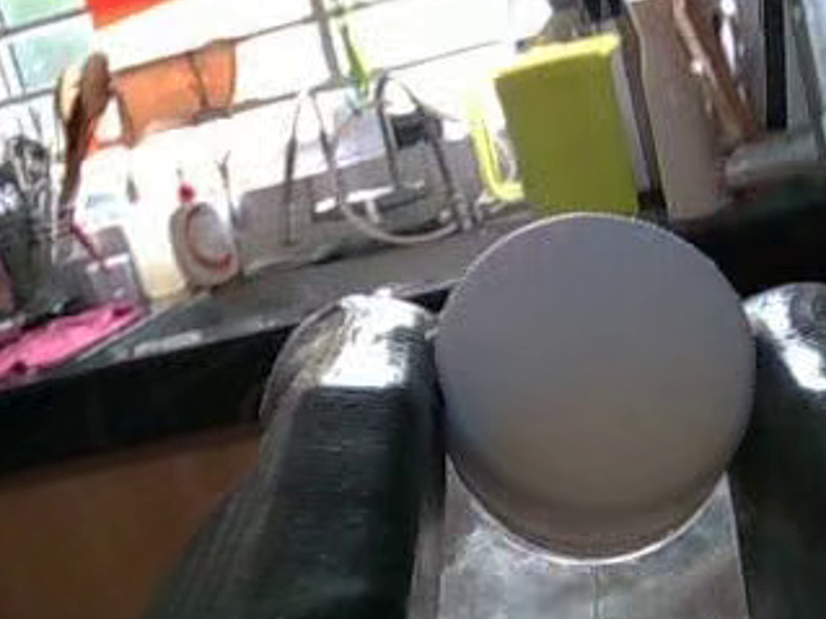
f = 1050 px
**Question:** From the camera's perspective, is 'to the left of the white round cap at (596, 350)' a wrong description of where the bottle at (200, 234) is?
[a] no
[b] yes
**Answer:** a

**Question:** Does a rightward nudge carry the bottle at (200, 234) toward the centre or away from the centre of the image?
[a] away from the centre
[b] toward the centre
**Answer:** b

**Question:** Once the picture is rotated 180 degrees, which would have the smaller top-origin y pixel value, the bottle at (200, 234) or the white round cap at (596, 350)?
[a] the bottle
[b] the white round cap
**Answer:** b

